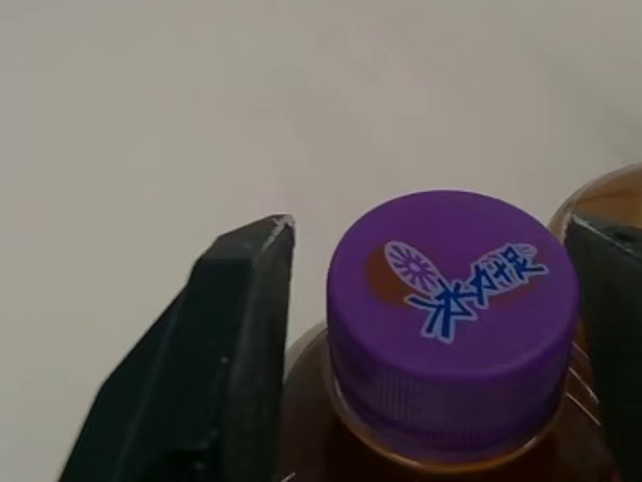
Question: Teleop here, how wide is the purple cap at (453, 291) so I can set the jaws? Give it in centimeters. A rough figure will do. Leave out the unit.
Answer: 3

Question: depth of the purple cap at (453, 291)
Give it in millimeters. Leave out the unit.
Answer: 75

